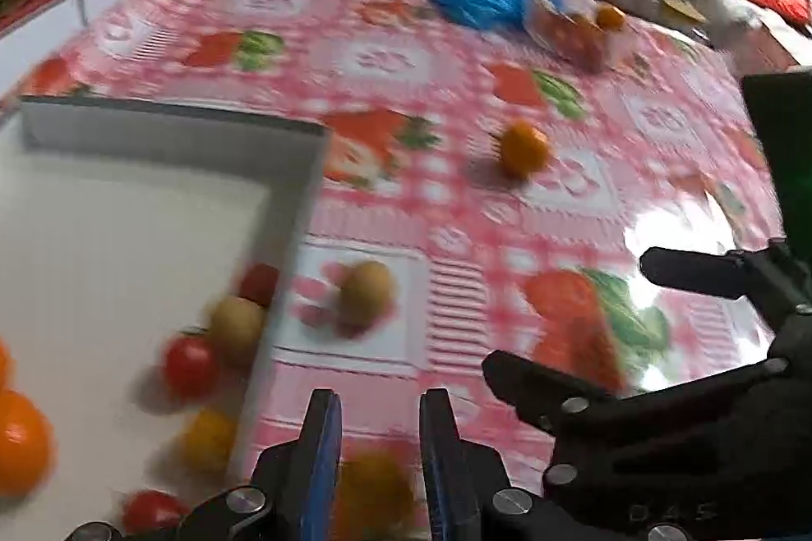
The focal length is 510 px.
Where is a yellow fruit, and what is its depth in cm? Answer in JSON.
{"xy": [208, 438], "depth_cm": 15.7}
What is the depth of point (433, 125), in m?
0.33
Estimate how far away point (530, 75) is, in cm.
41.0
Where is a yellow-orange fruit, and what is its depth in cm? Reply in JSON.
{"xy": [376, 489], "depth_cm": 17.4}
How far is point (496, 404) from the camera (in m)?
0.20
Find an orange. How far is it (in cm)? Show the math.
Position in the image: (522, 149)
Edges: (506, 127), (536, 172)
Size in the image = √((536 - 506)² + (172 - 127)²) = 54 px
Real size ≈ 3.3 cm
Depth = focal length · real size / size in the image = 510 · 3.3 / 54 = 31.2 cm
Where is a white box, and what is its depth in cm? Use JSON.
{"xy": [63, 238], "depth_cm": 22.8}
